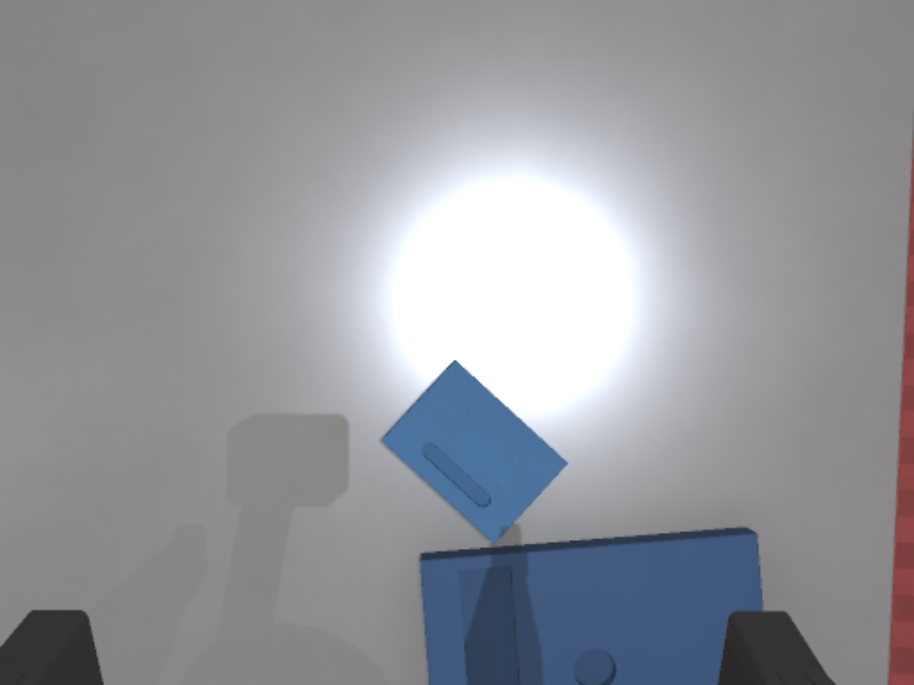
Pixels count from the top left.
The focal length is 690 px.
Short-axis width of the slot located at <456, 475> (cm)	0.7
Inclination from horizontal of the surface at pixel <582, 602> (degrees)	0
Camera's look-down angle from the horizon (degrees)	89
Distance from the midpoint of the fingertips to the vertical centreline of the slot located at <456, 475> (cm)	1.2
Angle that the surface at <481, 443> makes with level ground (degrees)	0
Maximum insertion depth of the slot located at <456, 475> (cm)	0.4
